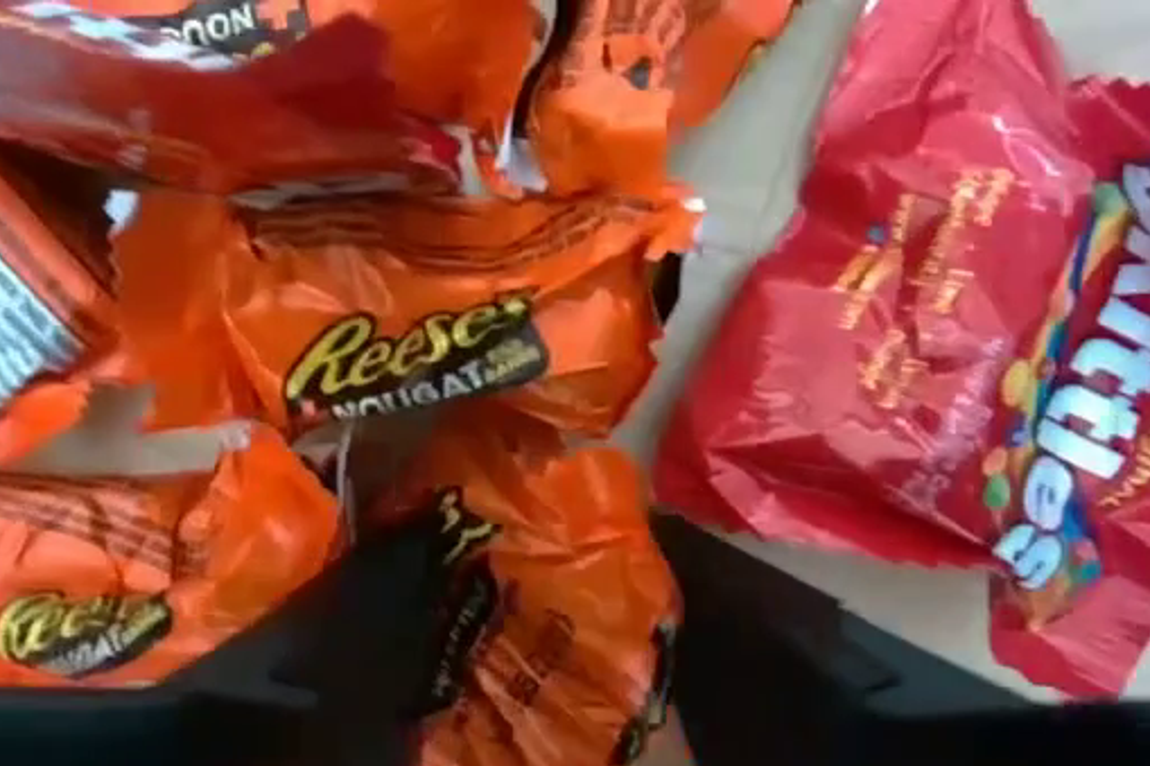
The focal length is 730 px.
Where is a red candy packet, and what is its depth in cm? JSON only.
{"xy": [927, 421], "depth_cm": 8.7}
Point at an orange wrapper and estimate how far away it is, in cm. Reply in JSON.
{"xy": [93, 577], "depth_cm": 9.8}
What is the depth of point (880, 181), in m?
0.093
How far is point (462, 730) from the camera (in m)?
0.087
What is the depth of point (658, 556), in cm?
8.7
